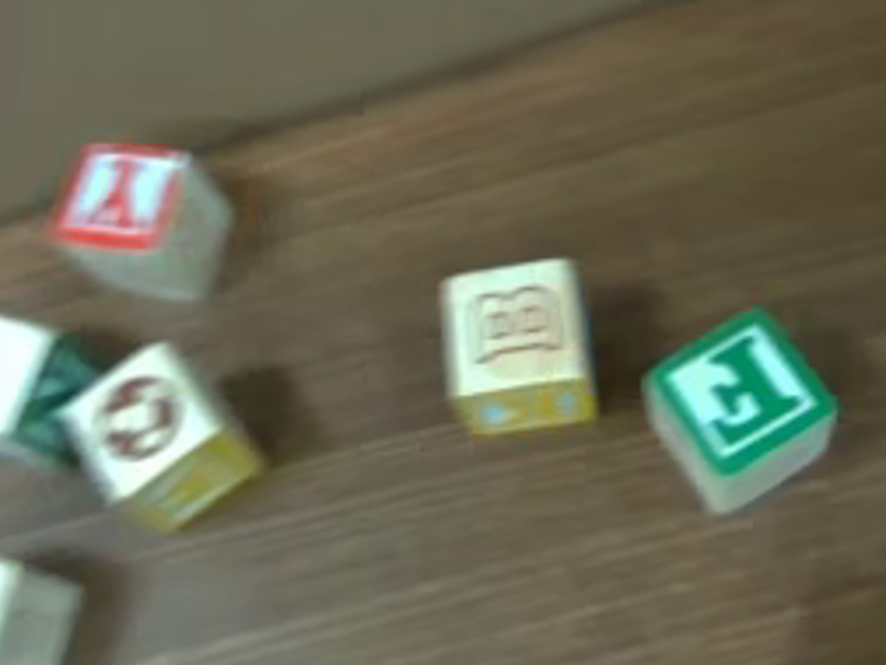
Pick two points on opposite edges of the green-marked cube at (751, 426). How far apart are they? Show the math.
True size ~ 3.6 cm
Opposite edges: (696, 344), (786, 478)
Apparent size = sqrt((786 - 696)**2 + (478 - 344)**2) = 161 px
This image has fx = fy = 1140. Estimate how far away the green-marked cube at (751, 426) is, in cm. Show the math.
Distance = focal length * true size / apparent size = 1140 * 3.6 / 161 = 25.5 cm
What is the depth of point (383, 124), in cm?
33.1
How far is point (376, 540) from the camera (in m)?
0.286
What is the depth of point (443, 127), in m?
0.326
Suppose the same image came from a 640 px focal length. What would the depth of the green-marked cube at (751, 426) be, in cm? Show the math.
Distance = focal length * true size / apparent size = 640 * 3.6 / 161 = 14.3 cm
